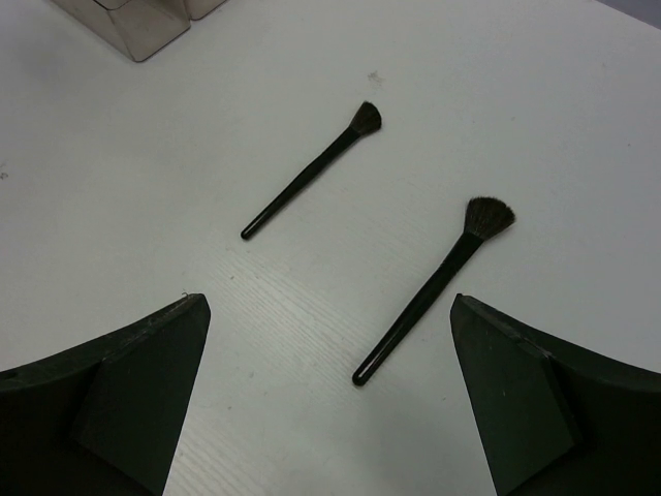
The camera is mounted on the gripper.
Is the separation between the bigger brush seen at (434, 290) and the tool tip below 10 centimeters? no
Which way should I jog the tool to line it up with the small brush seen at (311, 179), left or right? Left.
What is the forward (approach-axis) distance from the jaw tips to the small brush seen at (311, 179)? About 19.3 centimeters, forward only.
